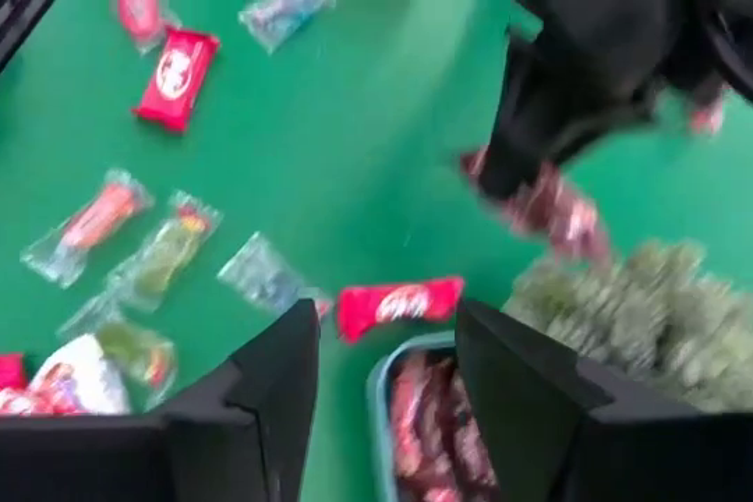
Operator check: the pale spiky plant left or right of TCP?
Right.
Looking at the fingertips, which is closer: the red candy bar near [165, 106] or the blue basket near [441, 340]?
The blue basket.
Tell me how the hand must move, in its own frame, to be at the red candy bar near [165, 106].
5.1 in to the left; 1.5 in up; 8.6 in forward.
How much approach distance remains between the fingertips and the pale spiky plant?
Around 3.7 in.
